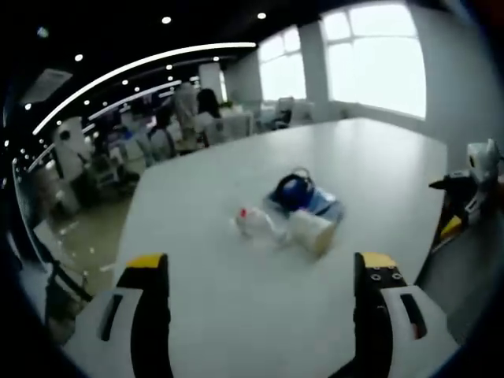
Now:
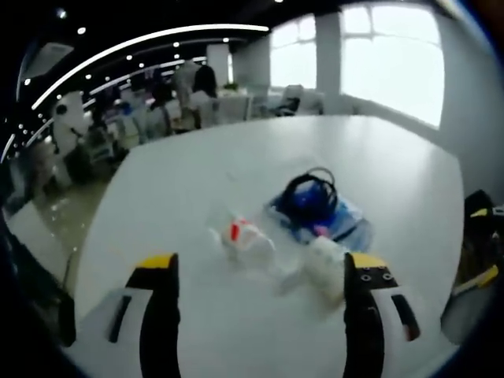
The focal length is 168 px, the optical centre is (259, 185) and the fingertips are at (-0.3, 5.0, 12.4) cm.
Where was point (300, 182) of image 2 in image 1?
[288, 180]
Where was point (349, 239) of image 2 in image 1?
[325, 214]
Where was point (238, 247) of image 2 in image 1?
[246, 223]
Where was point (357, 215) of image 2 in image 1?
[331, 198]
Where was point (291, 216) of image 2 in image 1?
[282, 204]
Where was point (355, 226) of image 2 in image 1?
[329, 206]
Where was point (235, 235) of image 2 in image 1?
[244, 215]
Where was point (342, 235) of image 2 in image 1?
[319, 213]
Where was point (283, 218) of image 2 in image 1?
[277, 206]
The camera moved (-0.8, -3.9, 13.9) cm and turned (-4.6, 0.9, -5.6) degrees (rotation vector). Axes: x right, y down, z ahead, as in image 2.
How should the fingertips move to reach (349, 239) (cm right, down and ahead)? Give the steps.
Same point in image 1: (325, 214)
Lens distortion: too large to triangulate
Depth ≈ 25.5 cm
Right of the camera ≈ 16.0 cm
Down from the camera ≈ 9.5 cm
Offset = (right, down, depth) - fingertips = (16.0, 9.5, 25.5) - (-0.3, 5.0, 12.4) = (16.3, 4.5, 13.1) cm
Between the fingers? no
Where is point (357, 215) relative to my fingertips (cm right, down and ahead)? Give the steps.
Same point in image 1: (331, 198)
Lens distortion: too large to triangulate
Depth ≈ 27.3 cm
Right of the camera ≈ 18.7 cm
Down from the camera ≈ 5.6 cm
Offset = (right, down, depth) - fingertips = (18.7, 5.6, 27.3) - (-0.3, 5.0, 12.4) = (19.0, 0.6, 14.9) cm
Between the fingers? no
